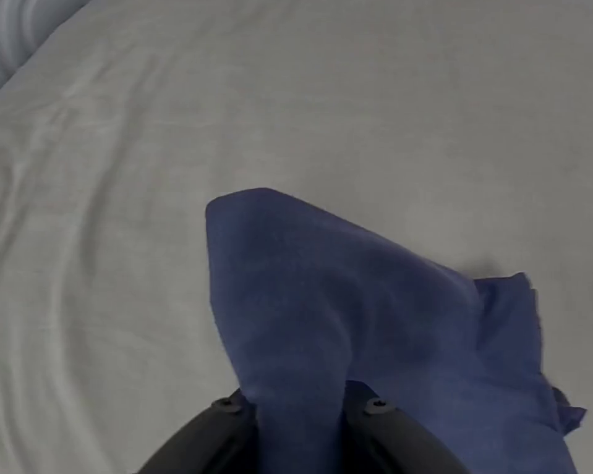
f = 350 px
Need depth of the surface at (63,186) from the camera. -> ~31.3 cm
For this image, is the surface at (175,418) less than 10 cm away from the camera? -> nope
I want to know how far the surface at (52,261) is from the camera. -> ~27.2 cm
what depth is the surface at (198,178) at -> ~30.0 cm
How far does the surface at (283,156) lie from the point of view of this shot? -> ~30.3 cm
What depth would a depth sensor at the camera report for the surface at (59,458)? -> ~19.1 cm
